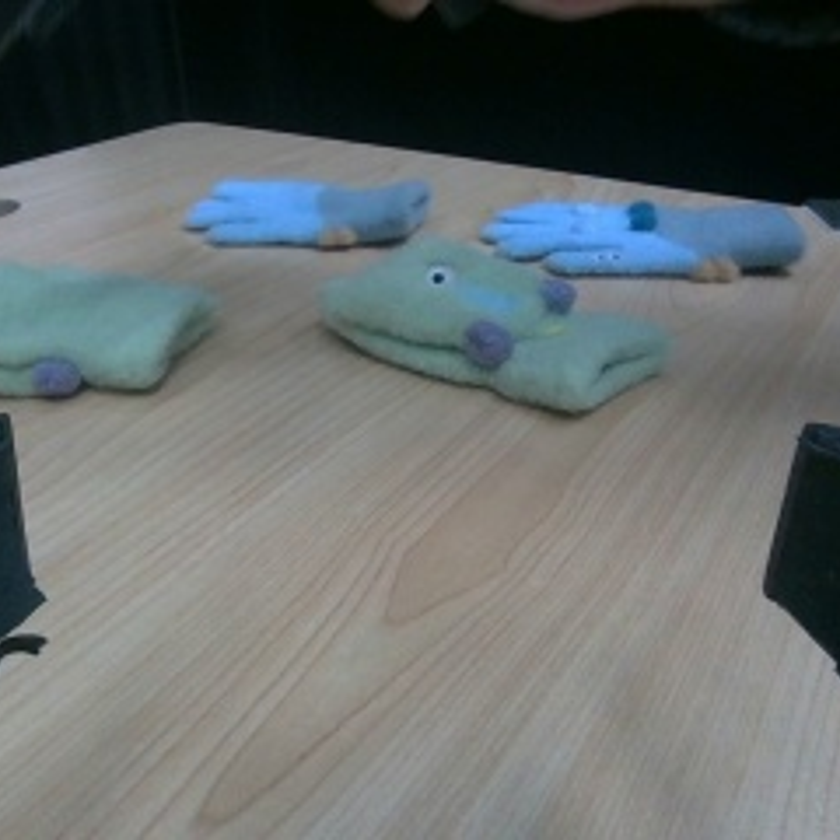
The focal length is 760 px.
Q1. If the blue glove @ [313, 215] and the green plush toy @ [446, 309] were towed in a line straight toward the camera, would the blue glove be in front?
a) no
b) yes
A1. a)

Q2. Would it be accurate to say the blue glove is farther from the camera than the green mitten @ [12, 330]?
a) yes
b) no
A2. a)

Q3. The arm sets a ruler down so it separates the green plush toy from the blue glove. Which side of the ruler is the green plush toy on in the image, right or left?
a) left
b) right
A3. b)

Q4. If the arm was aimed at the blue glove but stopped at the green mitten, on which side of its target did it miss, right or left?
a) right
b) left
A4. b)

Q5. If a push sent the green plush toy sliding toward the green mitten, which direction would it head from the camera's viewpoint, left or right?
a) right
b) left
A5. b)

